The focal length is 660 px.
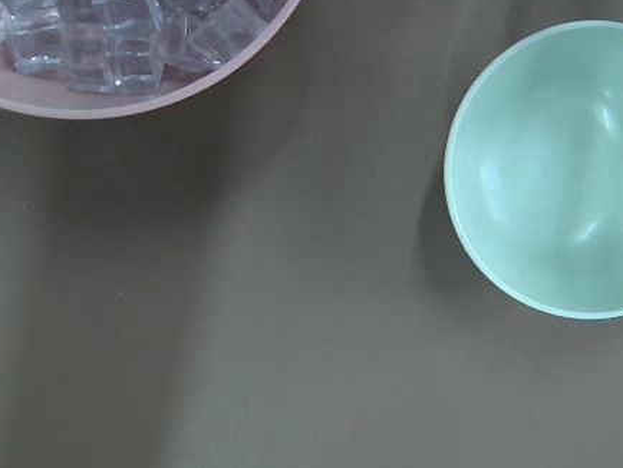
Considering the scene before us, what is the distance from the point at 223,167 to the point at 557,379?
21.5cm

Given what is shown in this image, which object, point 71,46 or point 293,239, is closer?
point 71,46

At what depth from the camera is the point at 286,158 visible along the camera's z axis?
0.351m

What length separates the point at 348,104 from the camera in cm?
34.9

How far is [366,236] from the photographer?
35.4 cm

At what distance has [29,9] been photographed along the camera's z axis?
0.954 ft

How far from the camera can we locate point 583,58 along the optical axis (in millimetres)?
312

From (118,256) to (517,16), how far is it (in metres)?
0.247

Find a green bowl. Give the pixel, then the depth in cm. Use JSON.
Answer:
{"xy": [592, 167], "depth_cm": 34.2}

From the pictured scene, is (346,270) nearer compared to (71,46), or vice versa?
(71,46)

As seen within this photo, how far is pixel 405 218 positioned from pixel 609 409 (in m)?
0.155

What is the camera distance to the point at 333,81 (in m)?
0.348

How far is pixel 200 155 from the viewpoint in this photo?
0.351m

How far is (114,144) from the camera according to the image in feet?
1.150

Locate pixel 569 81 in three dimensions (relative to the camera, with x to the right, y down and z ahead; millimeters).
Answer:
(130, -77, 327)

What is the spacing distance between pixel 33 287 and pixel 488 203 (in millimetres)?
242

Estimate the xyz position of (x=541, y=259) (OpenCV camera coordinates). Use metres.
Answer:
(0.120, 0.013, 0.339)
